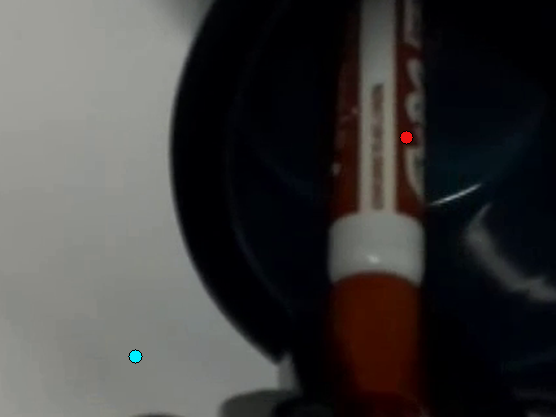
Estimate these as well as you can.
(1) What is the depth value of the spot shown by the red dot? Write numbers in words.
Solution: Seven inches
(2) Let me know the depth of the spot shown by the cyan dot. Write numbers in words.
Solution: Eleven inches
